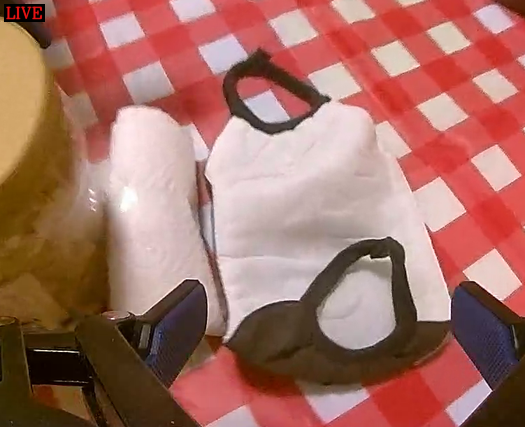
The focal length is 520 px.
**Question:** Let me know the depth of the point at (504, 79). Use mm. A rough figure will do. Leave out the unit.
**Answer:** 338

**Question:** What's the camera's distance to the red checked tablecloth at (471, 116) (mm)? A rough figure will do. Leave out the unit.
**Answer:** 319

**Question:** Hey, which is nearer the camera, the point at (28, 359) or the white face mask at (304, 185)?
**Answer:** point at (28, 359)

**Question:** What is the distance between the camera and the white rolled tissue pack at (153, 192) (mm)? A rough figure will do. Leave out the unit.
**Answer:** 237

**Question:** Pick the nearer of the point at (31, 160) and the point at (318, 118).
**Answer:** point at (31, 160)

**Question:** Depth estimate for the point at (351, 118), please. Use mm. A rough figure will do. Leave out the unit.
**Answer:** 277

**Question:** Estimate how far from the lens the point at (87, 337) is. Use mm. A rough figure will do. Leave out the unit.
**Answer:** 97

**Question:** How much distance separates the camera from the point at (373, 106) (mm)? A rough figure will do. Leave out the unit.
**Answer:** 317

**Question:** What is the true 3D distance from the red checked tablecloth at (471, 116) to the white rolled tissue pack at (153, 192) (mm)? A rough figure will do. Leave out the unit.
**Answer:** 212

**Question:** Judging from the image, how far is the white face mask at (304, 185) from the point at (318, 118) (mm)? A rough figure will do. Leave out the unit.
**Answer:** 49

